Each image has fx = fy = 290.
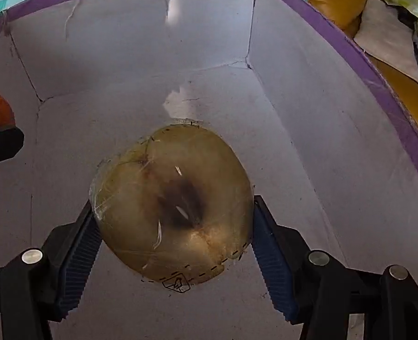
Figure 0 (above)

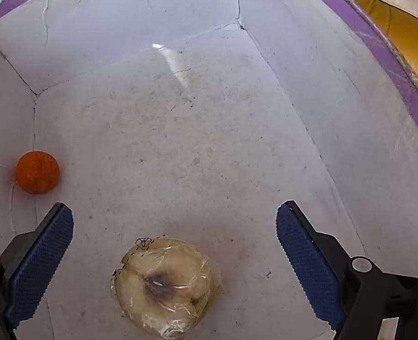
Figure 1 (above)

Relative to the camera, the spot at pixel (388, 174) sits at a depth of 127 millimetres.
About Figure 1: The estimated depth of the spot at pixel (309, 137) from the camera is 219 millimetres.
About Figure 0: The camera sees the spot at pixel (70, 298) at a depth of 71 millimetres.
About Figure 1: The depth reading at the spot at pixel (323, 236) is 91 millimetres.
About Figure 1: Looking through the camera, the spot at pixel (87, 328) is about 177 millimetres away.
